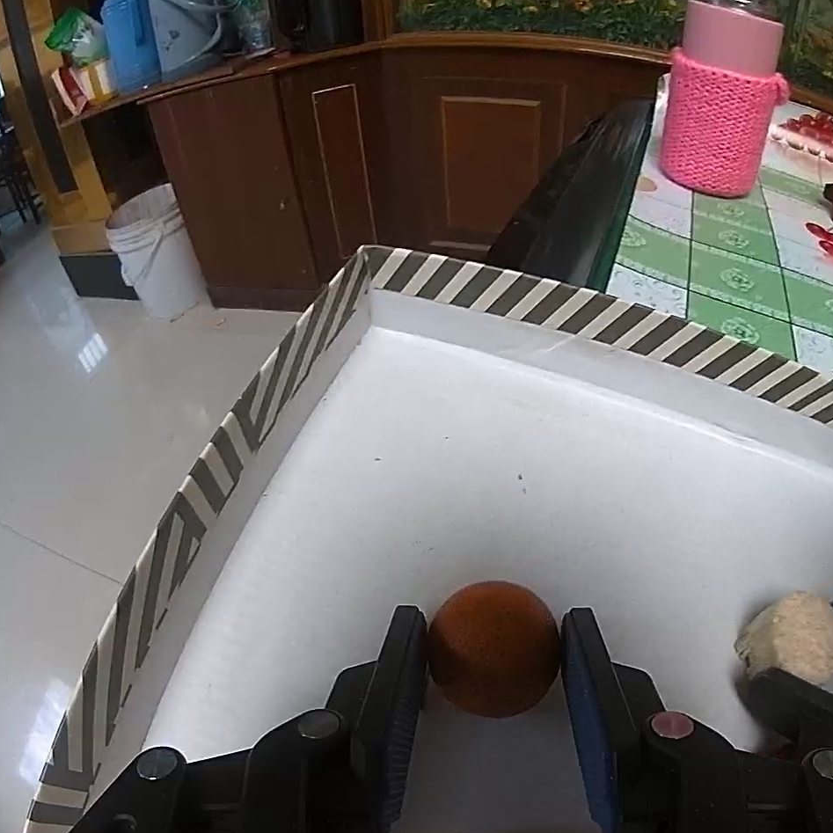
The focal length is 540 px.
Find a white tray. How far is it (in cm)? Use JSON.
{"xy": [587, 485], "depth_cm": 16.9}
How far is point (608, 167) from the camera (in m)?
0.33
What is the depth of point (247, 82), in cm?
83.9
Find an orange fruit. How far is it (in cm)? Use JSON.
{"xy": [494, 661], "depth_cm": 10.8}
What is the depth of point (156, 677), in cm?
11.4
